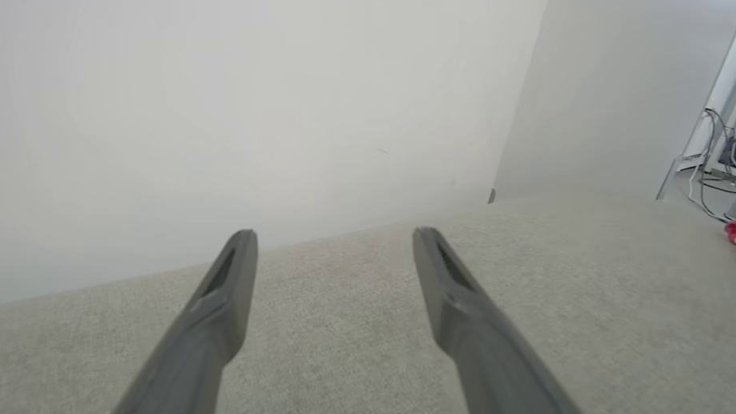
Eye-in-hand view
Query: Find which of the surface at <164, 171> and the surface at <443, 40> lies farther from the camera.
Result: The surface at <443, 40>
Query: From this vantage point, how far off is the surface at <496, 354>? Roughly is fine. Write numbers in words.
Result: Seven centimetres
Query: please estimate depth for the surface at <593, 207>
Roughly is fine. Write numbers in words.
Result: Forty-six centimetres
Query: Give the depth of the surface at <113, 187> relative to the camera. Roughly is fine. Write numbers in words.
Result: Thirty-five centimetres
